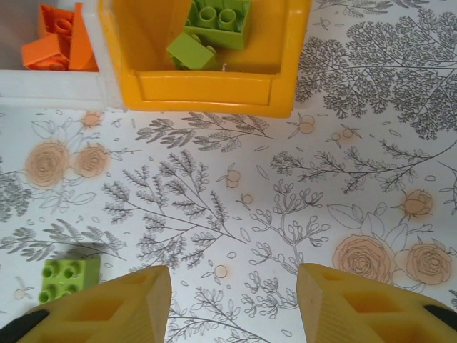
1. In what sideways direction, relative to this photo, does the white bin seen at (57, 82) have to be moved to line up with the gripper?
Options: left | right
right
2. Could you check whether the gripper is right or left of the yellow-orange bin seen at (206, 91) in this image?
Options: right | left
right
